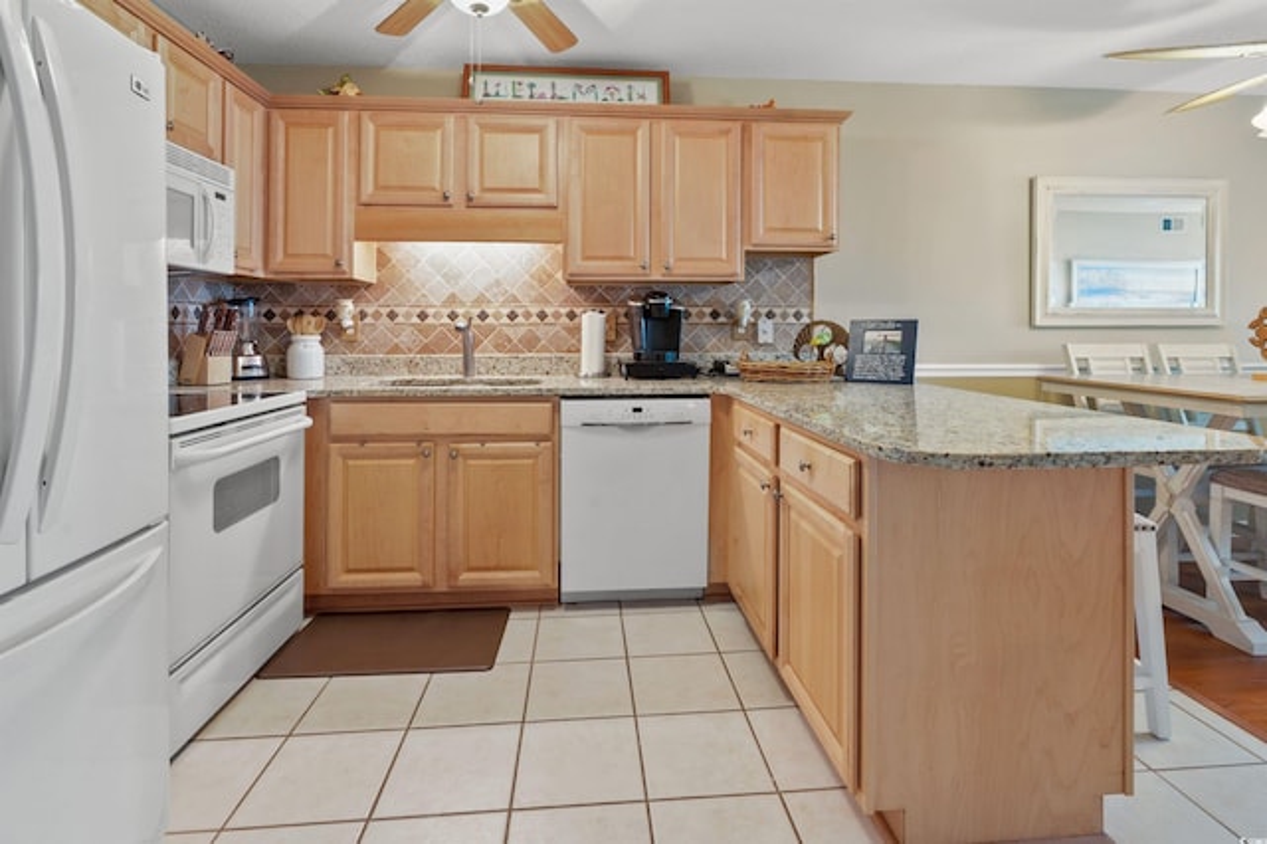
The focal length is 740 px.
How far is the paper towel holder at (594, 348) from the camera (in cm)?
335.7
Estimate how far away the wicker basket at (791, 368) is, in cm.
301.2
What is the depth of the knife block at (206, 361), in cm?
285.5
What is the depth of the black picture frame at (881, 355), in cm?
293.2
